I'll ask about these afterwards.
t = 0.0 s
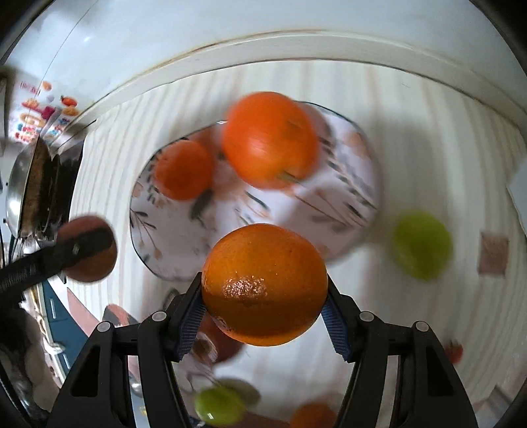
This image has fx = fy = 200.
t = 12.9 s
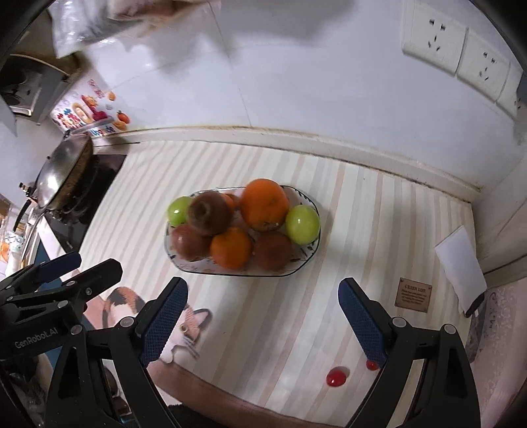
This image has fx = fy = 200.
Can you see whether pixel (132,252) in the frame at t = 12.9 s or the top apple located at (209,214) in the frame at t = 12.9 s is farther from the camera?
Pixel (132,252) in the frame at t = 12.9 s is further.
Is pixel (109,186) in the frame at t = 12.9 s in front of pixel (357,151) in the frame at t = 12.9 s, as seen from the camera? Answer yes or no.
No
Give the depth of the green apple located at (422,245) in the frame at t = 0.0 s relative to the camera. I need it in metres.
Its depth is about 0.120 m.
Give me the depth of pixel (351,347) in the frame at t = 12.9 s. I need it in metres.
0.248 m.
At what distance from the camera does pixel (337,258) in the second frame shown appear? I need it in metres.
Its depth is about 0.311 m.
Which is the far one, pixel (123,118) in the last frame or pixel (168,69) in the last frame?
Pixel (123,118) in the last frame.
